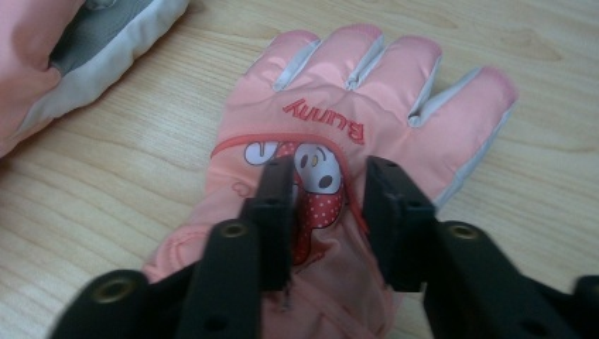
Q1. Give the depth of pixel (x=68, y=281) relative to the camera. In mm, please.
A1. About 119 millimetres.

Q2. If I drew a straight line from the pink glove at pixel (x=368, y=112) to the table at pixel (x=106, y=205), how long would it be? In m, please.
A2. About 0.12 metres.

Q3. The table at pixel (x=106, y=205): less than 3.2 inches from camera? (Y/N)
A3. N.

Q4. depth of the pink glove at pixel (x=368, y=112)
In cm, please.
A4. About 12 centimetres.

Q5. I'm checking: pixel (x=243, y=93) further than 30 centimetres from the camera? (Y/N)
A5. N.

